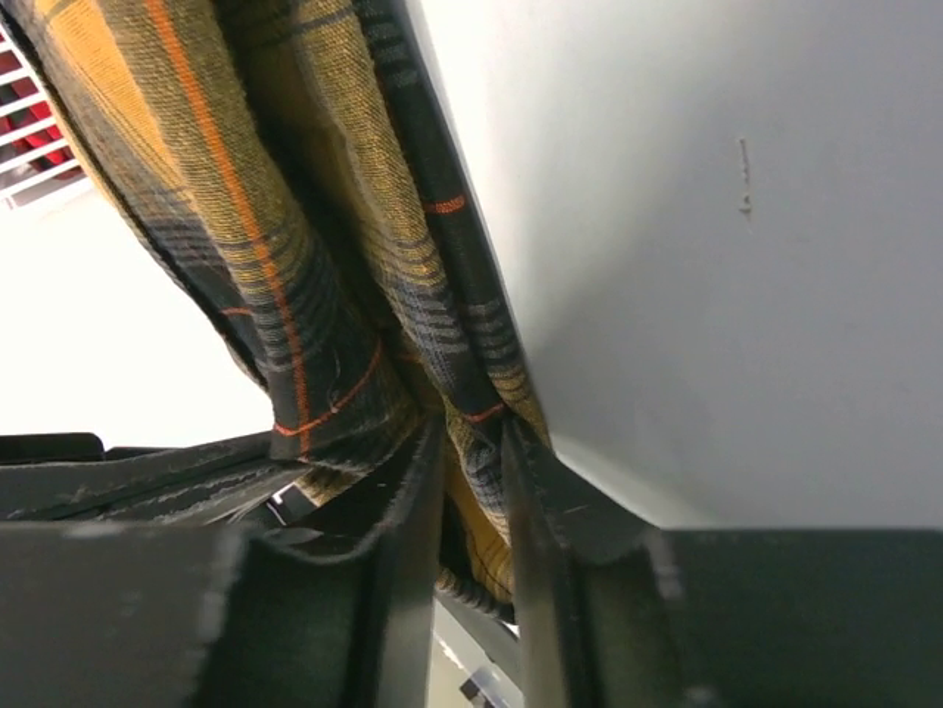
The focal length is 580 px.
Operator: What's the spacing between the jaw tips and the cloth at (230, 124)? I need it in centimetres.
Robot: 8.7
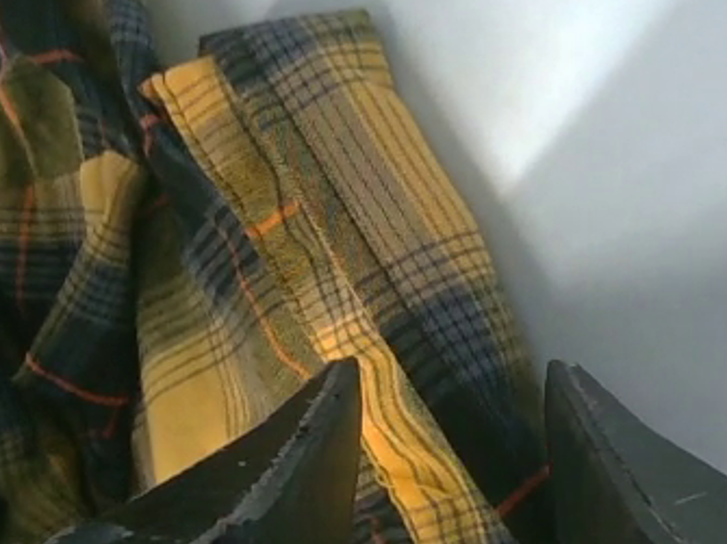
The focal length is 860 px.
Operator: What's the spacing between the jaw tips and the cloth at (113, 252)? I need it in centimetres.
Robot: 10.1
